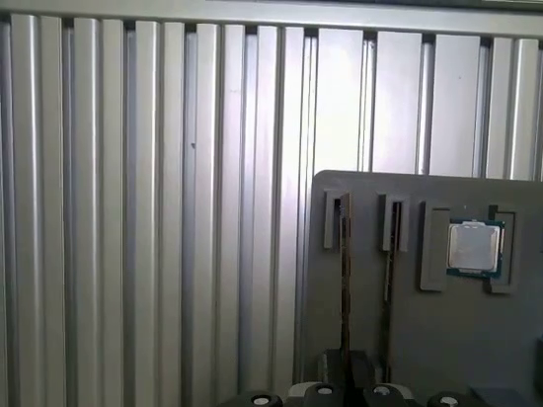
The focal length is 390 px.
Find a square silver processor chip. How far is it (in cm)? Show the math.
Position in the image: (475, 239)
Opposite edges: (448, 246), (500, 249)
Span in the image = sqrt((500 - 448)^2 + (249 - 246)^2) = 52 px
Actual span: about 3.2 cm
Depth = focal length * actual span / span in the image = 390 * 3.2 / 52 = 24.0 cm
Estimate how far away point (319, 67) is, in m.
0.26
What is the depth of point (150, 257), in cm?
26.3
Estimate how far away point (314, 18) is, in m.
0.26
